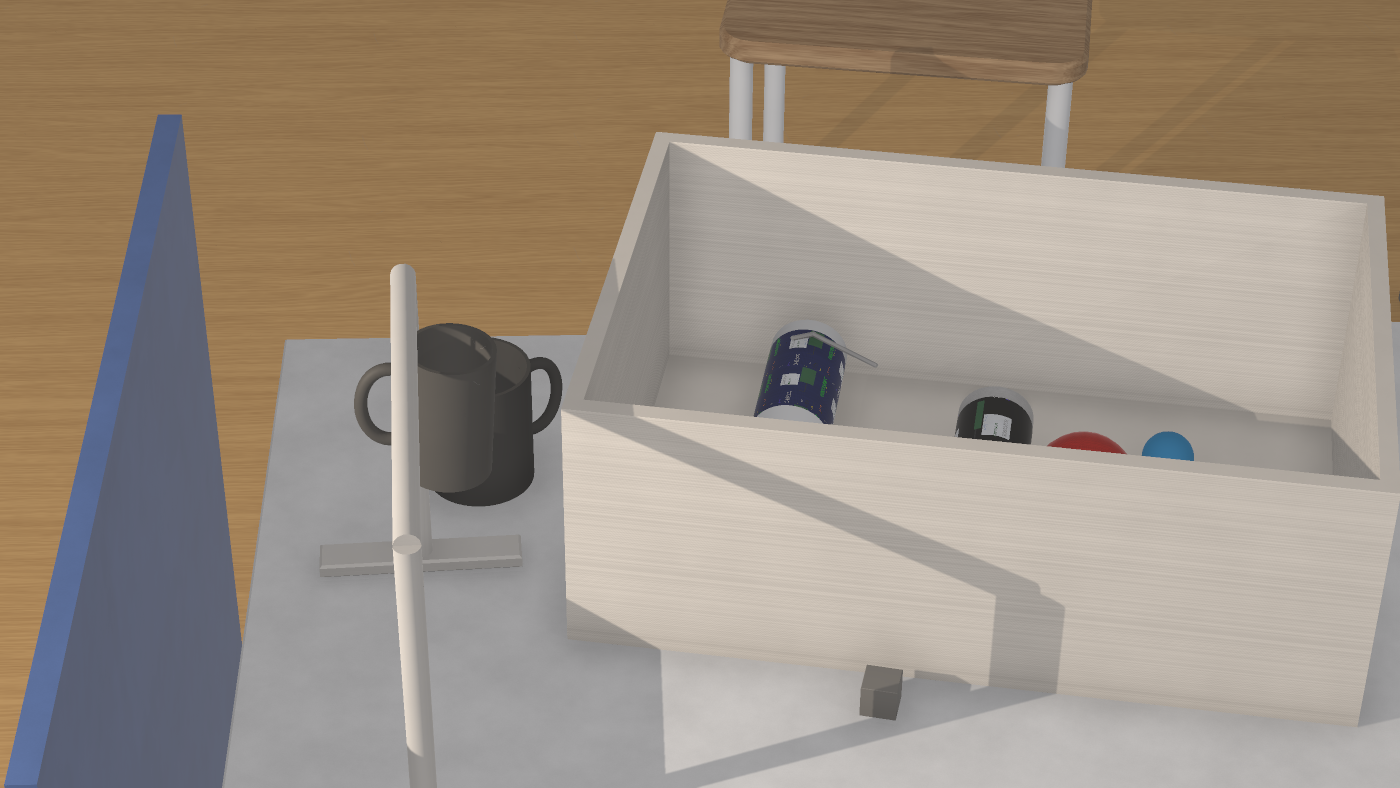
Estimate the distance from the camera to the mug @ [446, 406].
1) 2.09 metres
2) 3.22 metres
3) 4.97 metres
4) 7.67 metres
1)
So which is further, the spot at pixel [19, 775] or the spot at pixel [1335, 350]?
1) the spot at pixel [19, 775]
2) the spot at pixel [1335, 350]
2)
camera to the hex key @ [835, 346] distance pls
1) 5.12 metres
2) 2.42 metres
2)
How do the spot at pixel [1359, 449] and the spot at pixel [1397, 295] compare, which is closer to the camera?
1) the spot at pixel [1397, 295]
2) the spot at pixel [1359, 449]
2)
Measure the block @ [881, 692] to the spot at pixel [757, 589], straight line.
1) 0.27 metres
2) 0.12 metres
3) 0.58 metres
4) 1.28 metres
2)
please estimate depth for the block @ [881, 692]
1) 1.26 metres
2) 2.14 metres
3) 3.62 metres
2)
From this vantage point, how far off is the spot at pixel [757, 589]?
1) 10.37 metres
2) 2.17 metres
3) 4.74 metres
2)
